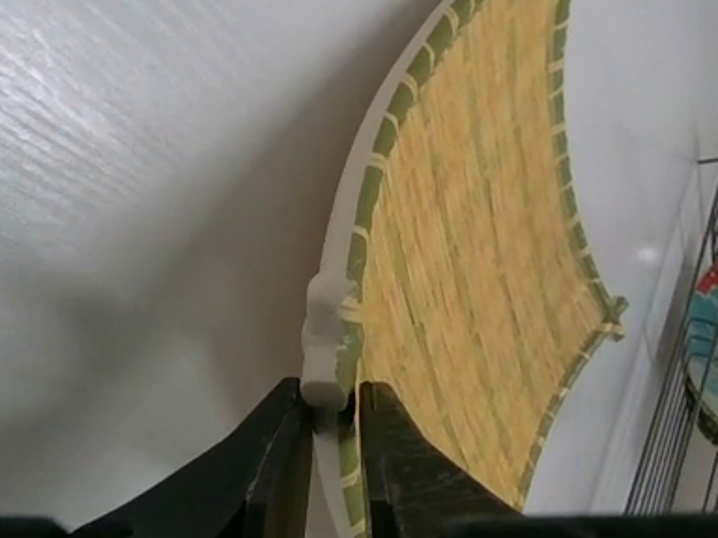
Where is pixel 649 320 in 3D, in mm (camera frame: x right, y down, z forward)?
(225, 40, 562)

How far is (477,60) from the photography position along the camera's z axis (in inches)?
9.21

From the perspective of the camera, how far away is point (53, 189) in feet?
0.407

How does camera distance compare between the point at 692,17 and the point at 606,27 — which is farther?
the point at 692,17

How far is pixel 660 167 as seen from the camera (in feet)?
1.678

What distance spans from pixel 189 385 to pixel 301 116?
2.71 inches

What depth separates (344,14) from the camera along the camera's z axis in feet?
0.610

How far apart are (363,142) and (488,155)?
0.086 m

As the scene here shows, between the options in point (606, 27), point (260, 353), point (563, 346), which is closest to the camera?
point (260, 353)

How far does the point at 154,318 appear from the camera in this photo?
5.74 inches

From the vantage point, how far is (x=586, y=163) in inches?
14.46

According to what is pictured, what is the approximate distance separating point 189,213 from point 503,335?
6.48 inches

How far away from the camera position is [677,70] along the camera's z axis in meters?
0.510

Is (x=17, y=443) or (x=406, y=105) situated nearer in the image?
(x=17, y=443)

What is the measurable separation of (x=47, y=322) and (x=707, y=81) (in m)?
0.611

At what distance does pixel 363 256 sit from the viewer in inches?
6.44

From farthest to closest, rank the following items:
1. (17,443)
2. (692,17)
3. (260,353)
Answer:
(692,17) > (260,353) > (17,443)

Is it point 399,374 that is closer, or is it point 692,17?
point 399,374

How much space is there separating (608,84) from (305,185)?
257 millimetres

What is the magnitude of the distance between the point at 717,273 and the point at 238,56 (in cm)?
58.0

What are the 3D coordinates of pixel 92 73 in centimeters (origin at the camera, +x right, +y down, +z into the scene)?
(-4.6, -3.4, 12.8)

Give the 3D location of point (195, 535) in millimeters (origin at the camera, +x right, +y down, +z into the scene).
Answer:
(-16, 26, 70)

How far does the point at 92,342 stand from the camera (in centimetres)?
13.3
